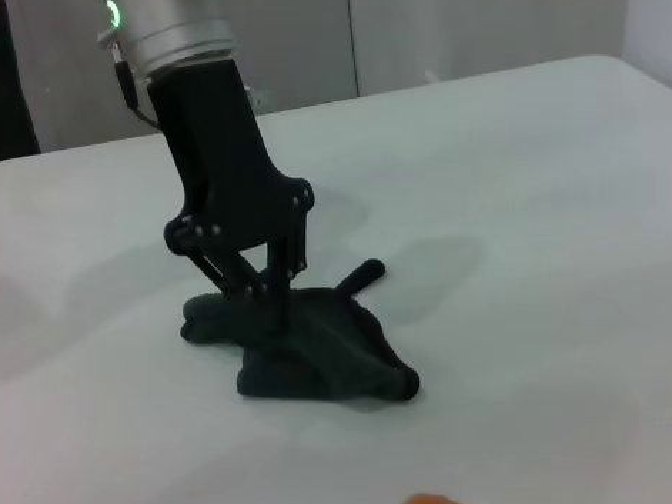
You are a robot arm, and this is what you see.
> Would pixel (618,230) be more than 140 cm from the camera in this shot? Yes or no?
no
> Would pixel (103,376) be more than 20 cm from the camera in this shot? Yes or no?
yes
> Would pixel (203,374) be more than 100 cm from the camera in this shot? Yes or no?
no
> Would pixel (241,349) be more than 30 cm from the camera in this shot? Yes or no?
yes
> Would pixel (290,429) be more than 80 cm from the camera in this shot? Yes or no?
no
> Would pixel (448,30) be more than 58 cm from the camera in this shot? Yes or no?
yes
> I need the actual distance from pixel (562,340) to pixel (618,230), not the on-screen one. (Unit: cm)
12.8
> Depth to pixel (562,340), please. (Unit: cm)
47.3
